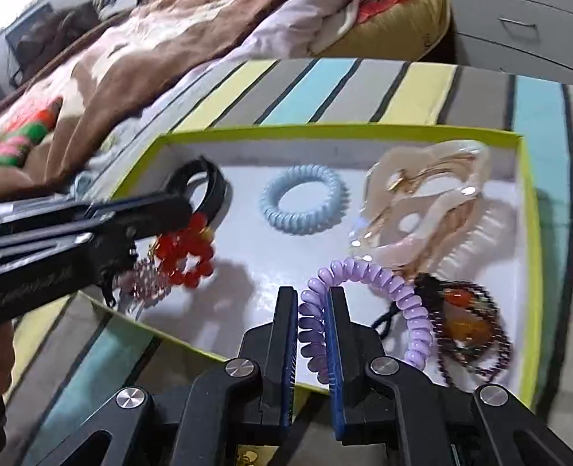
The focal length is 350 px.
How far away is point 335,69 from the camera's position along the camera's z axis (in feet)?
1.079

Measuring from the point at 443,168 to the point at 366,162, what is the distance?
6.7 centimetres

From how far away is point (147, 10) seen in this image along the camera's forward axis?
1.285 metres

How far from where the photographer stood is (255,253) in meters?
0.214

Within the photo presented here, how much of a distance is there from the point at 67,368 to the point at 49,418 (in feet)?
0.141

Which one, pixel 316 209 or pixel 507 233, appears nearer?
pixel 507 233

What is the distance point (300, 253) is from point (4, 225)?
17.0 centimetres

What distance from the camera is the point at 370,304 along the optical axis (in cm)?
17.1

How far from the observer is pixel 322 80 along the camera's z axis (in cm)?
32.1

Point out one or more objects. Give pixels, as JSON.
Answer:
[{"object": "purple spiral hair tie", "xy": [373, 279]}]

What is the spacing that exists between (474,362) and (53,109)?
94.4 centimetres

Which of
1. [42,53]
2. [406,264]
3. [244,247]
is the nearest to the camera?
[406,264]

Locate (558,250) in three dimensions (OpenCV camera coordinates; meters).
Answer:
(0.148, 0.012, 0.151)

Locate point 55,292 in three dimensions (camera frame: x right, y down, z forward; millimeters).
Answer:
(-84, 23, 107)

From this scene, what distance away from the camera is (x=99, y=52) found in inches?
35.90

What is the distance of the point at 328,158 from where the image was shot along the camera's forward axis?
0.235 m

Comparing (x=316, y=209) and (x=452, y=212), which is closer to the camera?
(x=452, y=212)

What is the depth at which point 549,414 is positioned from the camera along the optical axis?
109mm
